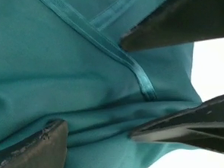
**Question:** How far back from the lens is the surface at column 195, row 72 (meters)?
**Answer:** Looks like 0.291 meters.

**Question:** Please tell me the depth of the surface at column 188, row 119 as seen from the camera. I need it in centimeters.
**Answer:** About 15.8 centimeters from the camera.

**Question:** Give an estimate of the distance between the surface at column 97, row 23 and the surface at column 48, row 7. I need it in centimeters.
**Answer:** Looks like 3.7 centimeters.

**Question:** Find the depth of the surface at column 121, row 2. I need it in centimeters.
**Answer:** Around 21.3 centimeters.

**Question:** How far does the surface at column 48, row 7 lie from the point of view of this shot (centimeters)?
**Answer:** The depth is 16.4 centimeters.

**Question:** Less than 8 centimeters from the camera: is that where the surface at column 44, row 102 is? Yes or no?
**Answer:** no

